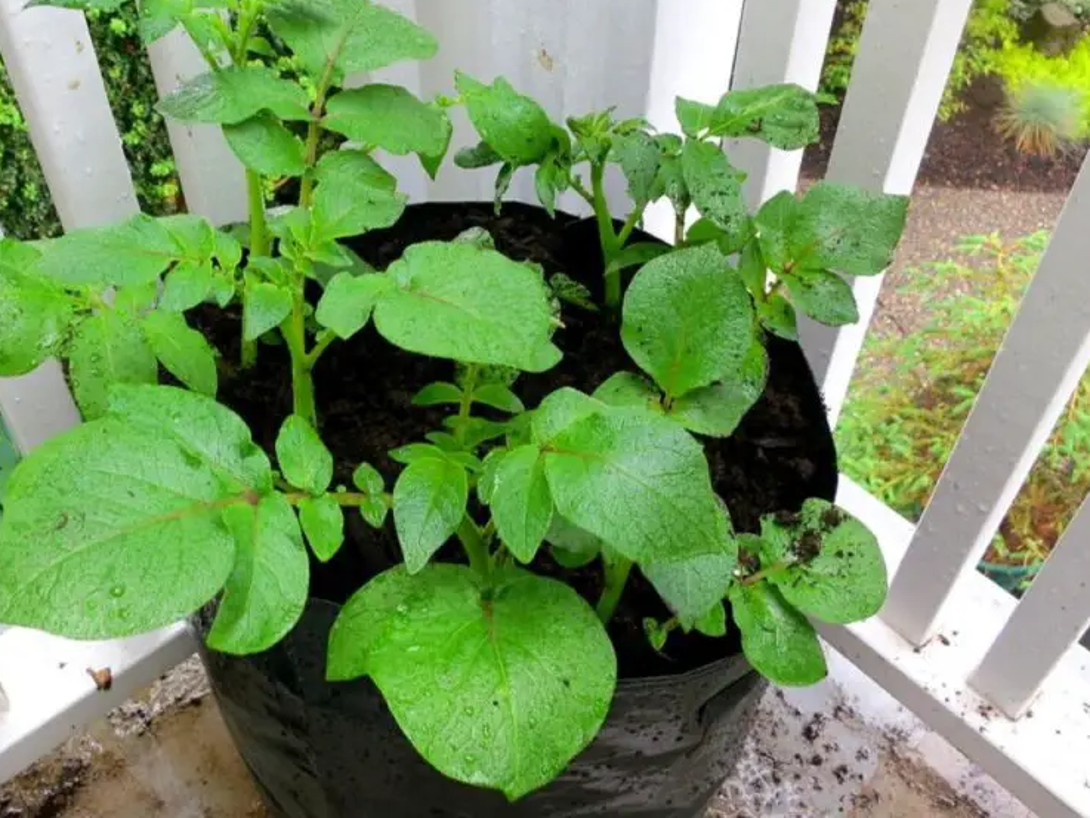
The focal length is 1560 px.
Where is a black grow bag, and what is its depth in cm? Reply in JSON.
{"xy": [395, 781], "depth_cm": 85.1}
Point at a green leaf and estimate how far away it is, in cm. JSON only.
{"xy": [485, 664], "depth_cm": 71.2}
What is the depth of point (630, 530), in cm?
66.2
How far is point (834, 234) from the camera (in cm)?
81.9
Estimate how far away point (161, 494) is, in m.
0.686
